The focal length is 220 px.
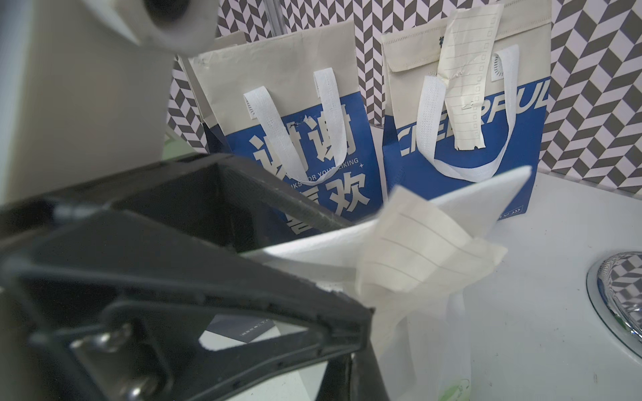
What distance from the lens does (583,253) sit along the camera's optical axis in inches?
13.31

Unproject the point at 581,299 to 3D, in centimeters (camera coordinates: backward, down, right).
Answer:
(-29.6, 11.3, 32.9)

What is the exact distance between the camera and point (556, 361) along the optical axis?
0.258 meters

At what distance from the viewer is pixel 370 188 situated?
0.363 meters

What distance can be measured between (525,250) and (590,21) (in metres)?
0.309

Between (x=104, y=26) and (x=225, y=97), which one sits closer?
(x=104, y=26)

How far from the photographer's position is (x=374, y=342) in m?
0.104

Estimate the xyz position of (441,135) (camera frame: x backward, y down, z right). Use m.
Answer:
(-0.279, -0.084, 0.133)

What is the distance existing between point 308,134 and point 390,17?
1.150 ft

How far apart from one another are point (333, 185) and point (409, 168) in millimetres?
110

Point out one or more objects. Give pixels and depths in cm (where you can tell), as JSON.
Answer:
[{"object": "crumpled receipt", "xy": [416, 256]}, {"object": "long receipt", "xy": [465, 87], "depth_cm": 25.7}]

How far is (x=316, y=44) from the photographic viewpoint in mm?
248

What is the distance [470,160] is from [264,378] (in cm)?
32.2

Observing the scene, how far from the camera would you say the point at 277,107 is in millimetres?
266

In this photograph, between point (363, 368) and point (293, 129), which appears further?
point (293, 129)

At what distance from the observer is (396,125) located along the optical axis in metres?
0.266

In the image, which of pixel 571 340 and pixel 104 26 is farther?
pixel 571 340

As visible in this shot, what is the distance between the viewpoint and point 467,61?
0.803 feet
